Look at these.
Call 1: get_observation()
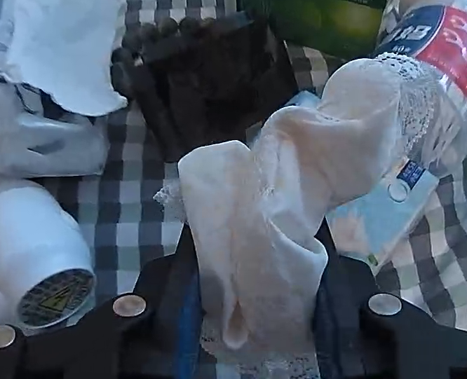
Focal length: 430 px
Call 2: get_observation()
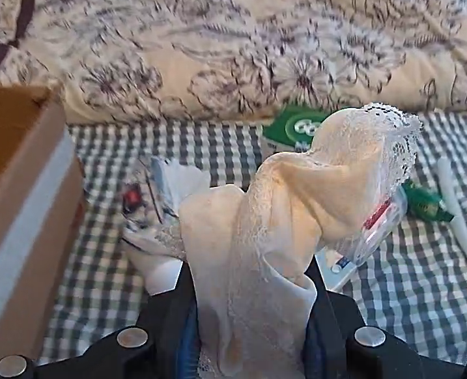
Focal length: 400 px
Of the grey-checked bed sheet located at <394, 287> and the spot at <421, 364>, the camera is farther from the grey-checked bed sheet located at <394, 287>.
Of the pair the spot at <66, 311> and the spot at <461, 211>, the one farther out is the spot at <461, 211>.
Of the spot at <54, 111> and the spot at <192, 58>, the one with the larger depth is the spot at <192, 58>.
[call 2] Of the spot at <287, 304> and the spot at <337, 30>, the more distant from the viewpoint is the spot at <337, 30>.
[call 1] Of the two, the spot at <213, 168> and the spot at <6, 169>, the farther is the spot at <6, 169>.
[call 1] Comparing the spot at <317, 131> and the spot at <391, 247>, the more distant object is the spot at <391, 247>.
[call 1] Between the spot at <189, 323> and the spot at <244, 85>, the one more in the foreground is the spot at <189, 323>.
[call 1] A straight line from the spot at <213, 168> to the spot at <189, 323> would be 3.6 cm long.
